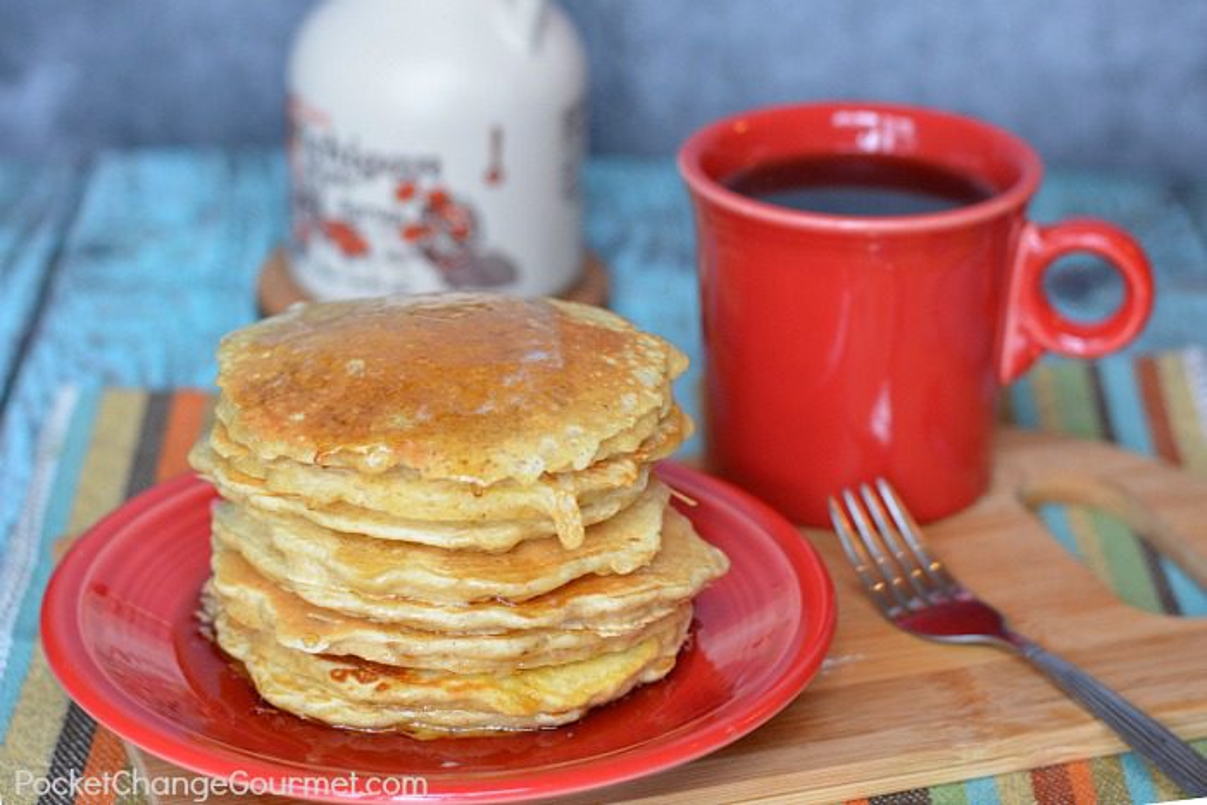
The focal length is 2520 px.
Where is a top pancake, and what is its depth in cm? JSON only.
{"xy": [445, 386], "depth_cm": 54.4}
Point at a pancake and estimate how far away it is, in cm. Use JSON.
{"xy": [531, 612], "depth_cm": 53.1}
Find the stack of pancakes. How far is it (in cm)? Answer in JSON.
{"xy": [450, 512], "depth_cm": 52.7}
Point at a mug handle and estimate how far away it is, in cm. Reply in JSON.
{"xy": [1040, 312], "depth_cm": 66.3}
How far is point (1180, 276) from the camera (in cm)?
86.0
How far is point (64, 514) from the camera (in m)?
0.674
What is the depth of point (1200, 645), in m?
0.593
